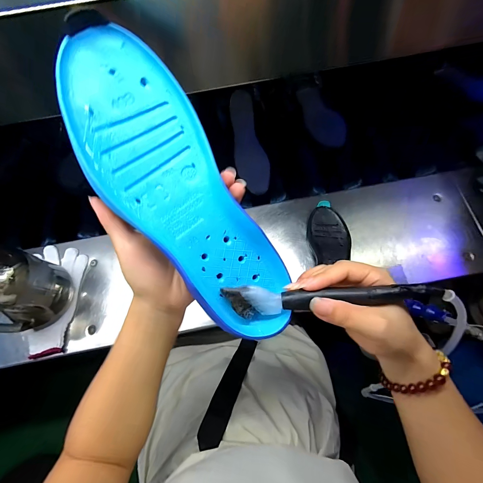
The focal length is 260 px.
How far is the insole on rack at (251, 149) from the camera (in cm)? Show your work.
Opposite edges: (232, 93), (260, 195)
Real size across the view ≈ 26.2 cm
Size in pixels = √((260 - 232)² + (195 - 93)²) = 106 px
Depth = focal length × real size / size in pixels = 260 × 26.2 / 106 = 64.3 cm
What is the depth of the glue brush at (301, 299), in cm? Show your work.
Opposite edges: (228, 302), (451, 299)
Real size across the view ≈ 18.9 cm
Size in pixels = √((451 - 228)² + (302 - 299)²) = 223 px
Depth = focal length × real size / size in pixels = 260 × 18.9 / 223 = 22.0 cm
